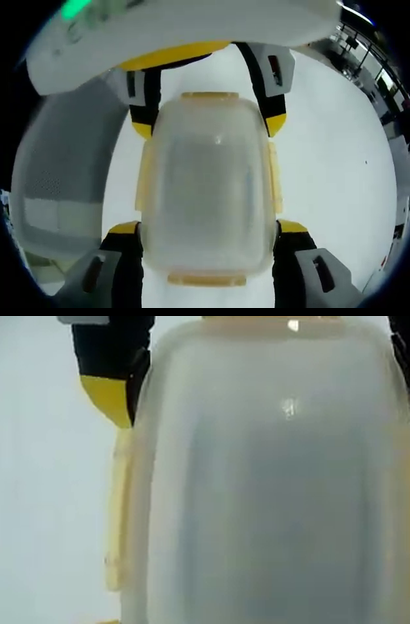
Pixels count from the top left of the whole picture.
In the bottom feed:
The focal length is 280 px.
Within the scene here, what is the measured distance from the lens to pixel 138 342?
3.63 inches

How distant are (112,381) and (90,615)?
6.52 inches

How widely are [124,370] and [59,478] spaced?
0.510 ft

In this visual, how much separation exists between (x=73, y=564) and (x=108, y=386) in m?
0.15

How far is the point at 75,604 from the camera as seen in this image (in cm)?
18.3

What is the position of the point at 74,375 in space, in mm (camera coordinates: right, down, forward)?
(-133, -92, 242)

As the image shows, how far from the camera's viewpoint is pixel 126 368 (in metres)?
0.10

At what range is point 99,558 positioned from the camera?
0.603ft

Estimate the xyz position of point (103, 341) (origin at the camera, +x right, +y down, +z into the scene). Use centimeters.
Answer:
(-3.8, -4.4, 8.6)

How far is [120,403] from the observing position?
0.358 ft

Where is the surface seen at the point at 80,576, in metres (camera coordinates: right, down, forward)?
(-0.100, 0.075, 0.186)

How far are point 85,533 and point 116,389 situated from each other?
0.13 meters

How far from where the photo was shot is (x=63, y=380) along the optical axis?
0.25 metres

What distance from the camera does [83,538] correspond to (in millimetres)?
192

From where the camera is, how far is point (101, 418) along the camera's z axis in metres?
0.21

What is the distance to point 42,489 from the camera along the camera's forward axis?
21.8 centimetres
